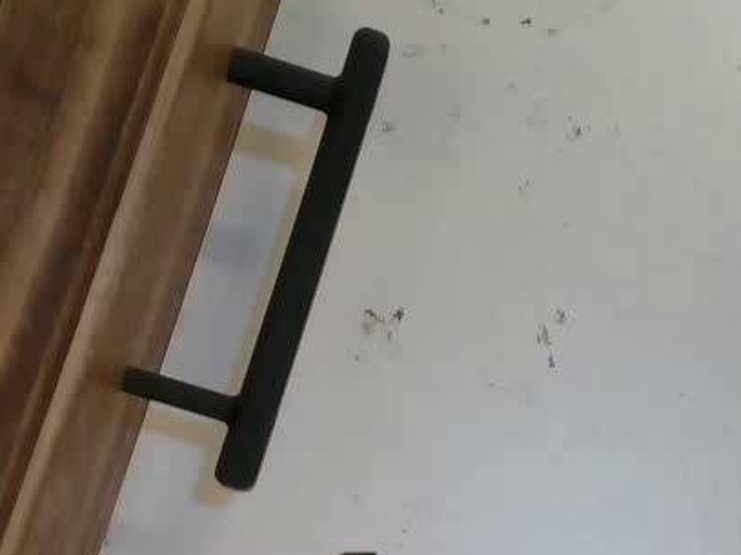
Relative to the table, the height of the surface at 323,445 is 0.0 centimetres.
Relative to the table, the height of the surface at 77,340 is 12.5 centimetres.
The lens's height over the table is 45.7 centimetres.
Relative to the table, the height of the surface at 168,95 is 12.2 centimetres.
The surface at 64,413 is 11.9 centimetres above the table.
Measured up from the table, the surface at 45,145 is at 13.7 centimetres.
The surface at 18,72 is 13.7 centimetres above the table.
